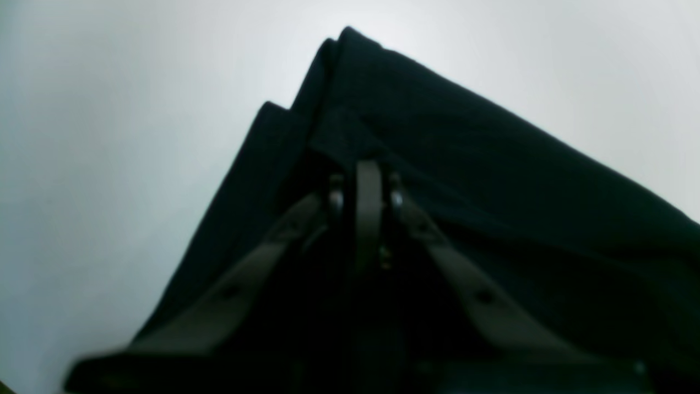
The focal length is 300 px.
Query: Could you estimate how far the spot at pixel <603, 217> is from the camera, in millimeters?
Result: 163
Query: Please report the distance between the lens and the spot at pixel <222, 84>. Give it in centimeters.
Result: 13.8
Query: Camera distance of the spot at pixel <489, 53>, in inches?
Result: 6.6
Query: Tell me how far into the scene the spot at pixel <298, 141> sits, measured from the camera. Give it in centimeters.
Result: 13.5
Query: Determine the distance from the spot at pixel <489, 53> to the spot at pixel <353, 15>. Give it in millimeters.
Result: 80
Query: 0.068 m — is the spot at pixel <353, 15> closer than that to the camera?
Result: no
